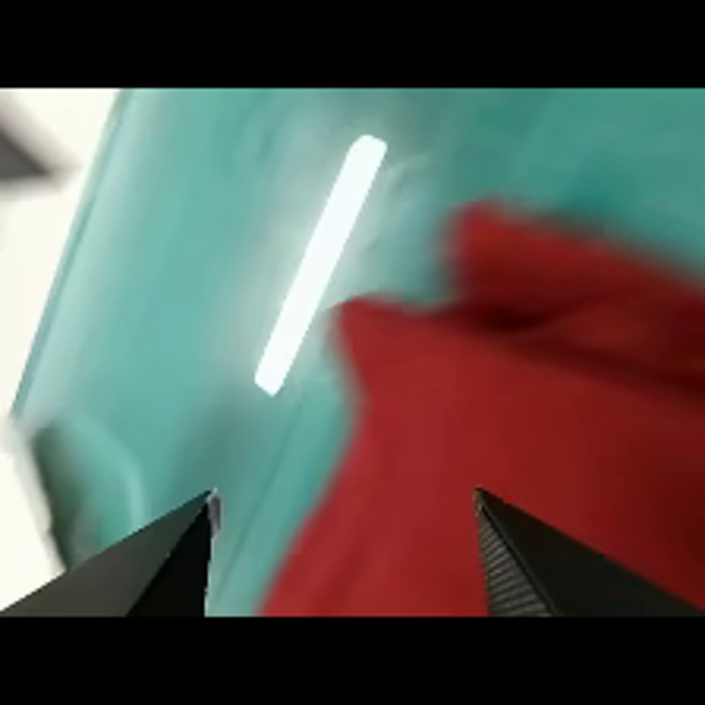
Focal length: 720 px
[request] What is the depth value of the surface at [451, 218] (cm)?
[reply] 29.9 cm.
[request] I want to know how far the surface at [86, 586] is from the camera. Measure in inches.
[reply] 4.7 in.
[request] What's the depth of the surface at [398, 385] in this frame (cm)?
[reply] 30.7 cm.
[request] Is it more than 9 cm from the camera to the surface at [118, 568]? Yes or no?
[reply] Yes.
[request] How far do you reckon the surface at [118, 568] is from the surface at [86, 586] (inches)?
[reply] 0.3 in.
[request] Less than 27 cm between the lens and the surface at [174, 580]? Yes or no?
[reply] Yes.
